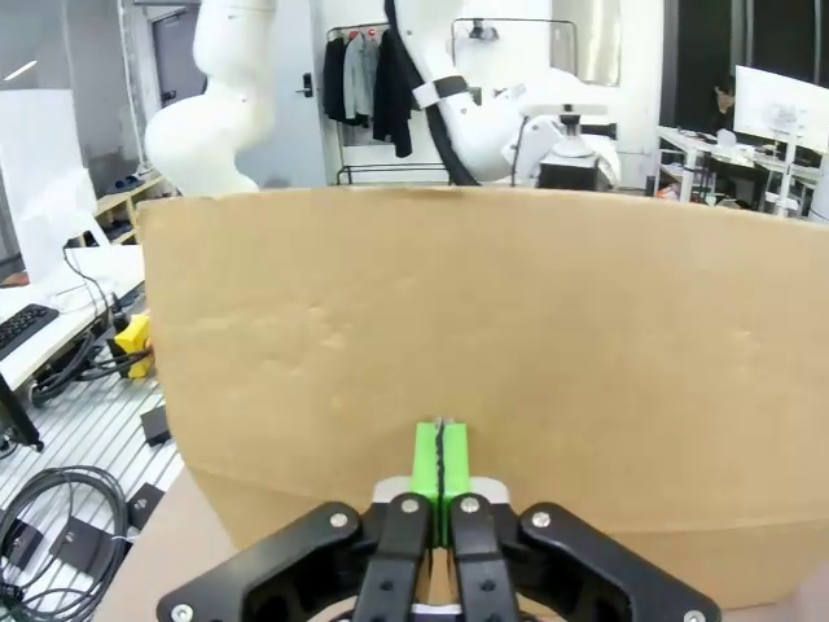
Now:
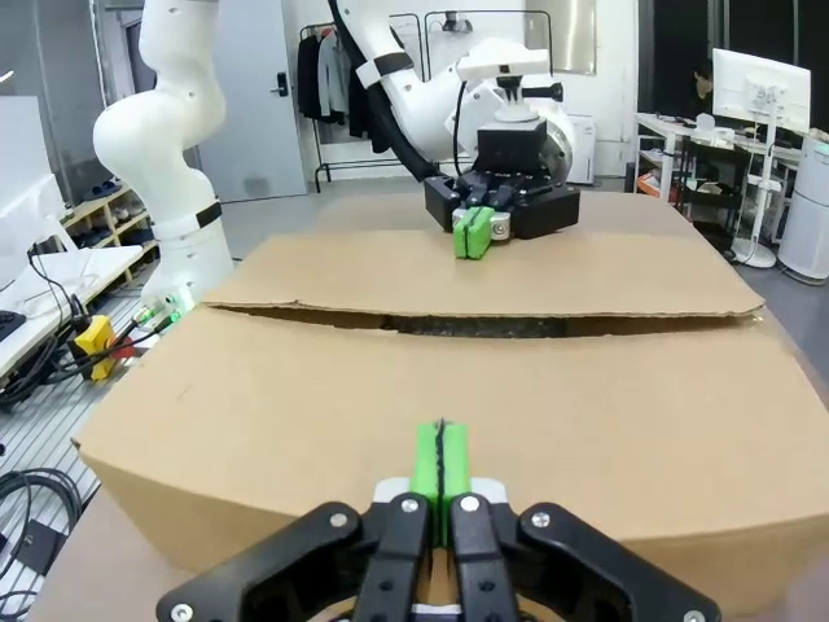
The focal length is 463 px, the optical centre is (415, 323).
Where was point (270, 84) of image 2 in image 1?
[295, 85]
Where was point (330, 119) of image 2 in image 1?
[355, 122]
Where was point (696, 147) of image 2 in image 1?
[716, 163]
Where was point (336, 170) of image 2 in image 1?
[357, 173]
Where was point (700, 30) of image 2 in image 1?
[723, 45]
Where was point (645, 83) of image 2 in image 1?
[668, 97]
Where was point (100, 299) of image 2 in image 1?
[127, 297]
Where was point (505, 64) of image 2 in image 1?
[569, 103]
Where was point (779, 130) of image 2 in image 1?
[798, 149]
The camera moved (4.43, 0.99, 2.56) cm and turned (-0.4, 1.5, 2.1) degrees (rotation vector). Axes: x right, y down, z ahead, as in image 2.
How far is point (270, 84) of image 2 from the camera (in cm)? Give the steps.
In image 1: (295, 85)
Lens distortion: too large to triangulate
Depth ~ 325.5 cm
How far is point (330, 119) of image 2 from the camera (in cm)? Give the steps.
In image 1: (355, 122)
Lens distortion: too large to triangulate
Depth ~ 350.5 cm
